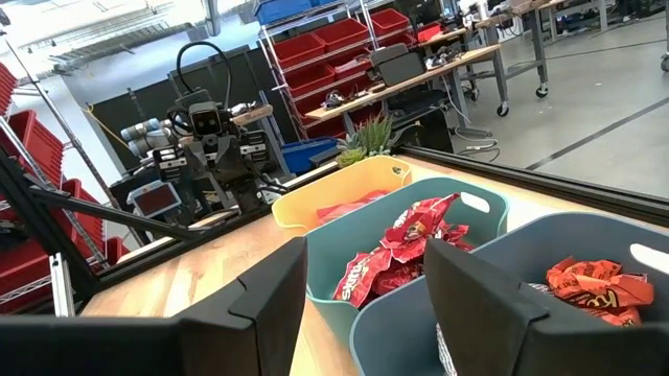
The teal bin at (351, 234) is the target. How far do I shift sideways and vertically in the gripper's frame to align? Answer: 0.8 cm right, 13.6 cm down
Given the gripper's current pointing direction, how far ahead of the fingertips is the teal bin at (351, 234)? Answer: around 26.7 cm
